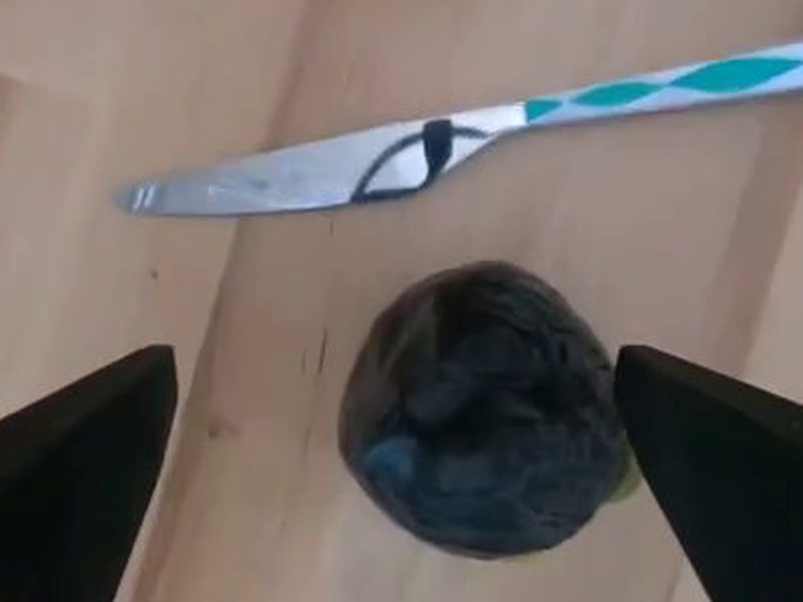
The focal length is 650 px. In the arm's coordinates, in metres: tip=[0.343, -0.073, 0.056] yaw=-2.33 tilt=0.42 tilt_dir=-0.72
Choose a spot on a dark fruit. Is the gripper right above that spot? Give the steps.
Dark fruit: at (484, 408)
Where the gripper would land: (396, 372)
Gap right in the image ≈ 0.015 m
Gap up in the image ≈ -0.006 m
Image right, in the arm's axes = (cos(yaw), sin(yaw)) = (cos(-2.33), sin(-2.33)) = (-0.688, -0.725)
Image up, in the arm's axes = (-sin(yaw), cos(yaw)) = (0.725, -0.688)
Move = gap right × image right + gap up × image up = 0.015 × (-0.688, -0.725) + (-0.006) × (0.725, -0.688) = (-0.015, -0.007) m
Goal = tip + move = (0.343, -0.073) + (-0.015, -0.007) = (0.328, -0.080) m
Distance to move = √((-0.015)² + (-0.007)²) = 0.017 m
Lined up (within 0.02 m)? 0.017 < 0.02, so yes
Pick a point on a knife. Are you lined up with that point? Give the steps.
Knife: at (539, 121)
Where the gripper would land: (396, 372)
Gap right in the image ≈ 0.039 m
Gap up in the image ≈ 0.061 m
Image right, in the arm's axes = (cos(yaw), sin(yaw)) = (cos(-2.33), sin(-2.33)) = (-0.688, -0.725)
Image up, in the arm's axes = (-sin(yaw), cos(yaw)) = (0.725, -0.688)
Move = gap right × image right + gap up × image up = 0.039 × (-0.688, -0.725) + 0.061 × (0.725, -0.688) = (0.017, -0.070) m
Goal = tip + move = (0.343, -0.073) + (0.017, -0.070) = (0.360, -0.143) m
Distance to move = √(0.017² + (-0.070)²) = 0.072 m
Lined up (within 0.02 m)? 0.072 ≥ 0.02, so no
